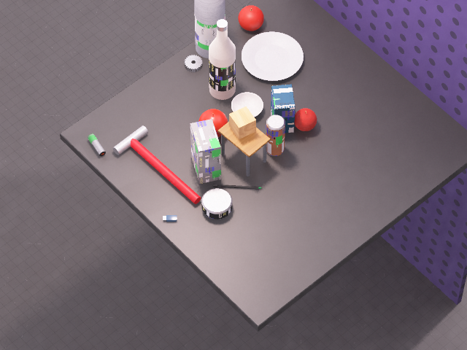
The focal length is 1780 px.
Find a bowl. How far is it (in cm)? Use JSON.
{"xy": [248, 102], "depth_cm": 511.9}
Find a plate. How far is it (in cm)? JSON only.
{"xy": [272, 56], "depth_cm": 521.4}
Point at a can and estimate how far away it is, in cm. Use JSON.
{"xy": [276, 135], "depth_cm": 492.9}
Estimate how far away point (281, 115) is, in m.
4.992
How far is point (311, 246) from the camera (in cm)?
485.1
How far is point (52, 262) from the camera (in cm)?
584.7
